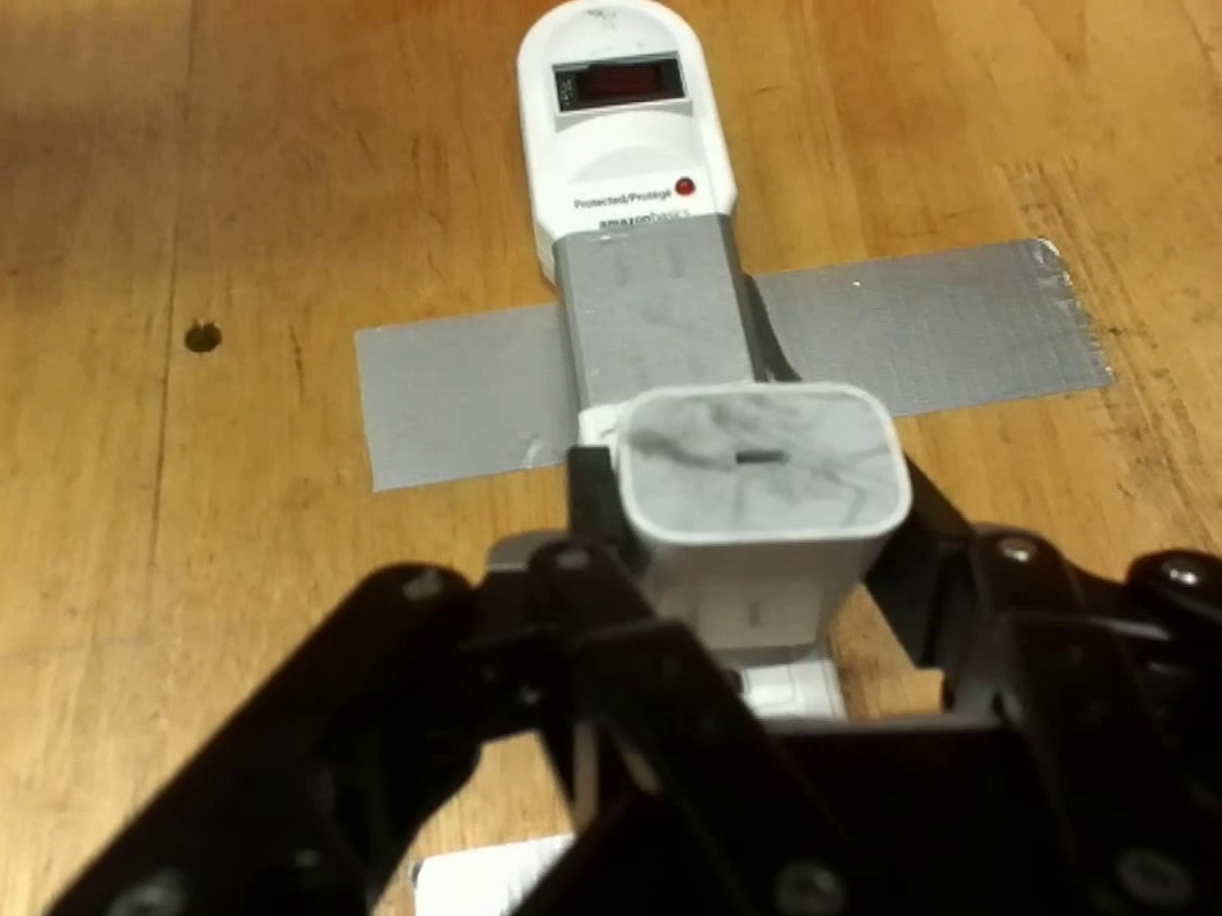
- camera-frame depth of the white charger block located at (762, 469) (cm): 14.2
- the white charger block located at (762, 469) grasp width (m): 0.042
